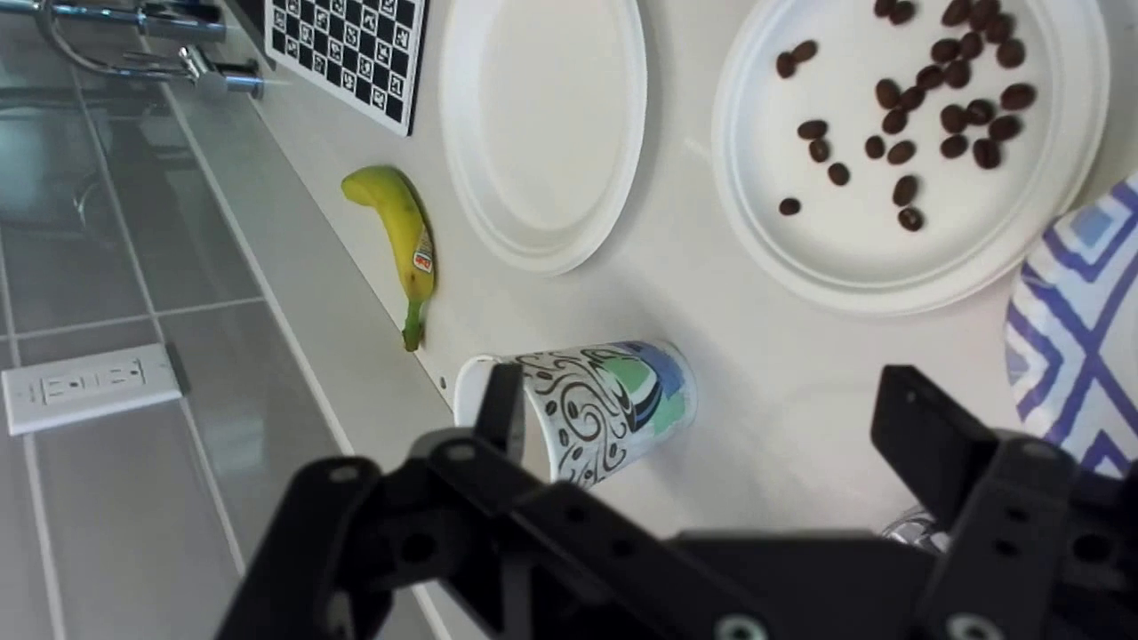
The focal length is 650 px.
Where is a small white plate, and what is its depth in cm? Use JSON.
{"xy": [848, 238], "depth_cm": 27.8}
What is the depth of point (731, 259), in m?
0.329
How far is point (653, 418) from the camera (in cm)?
34.2
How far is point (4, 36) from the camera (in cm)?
92.2
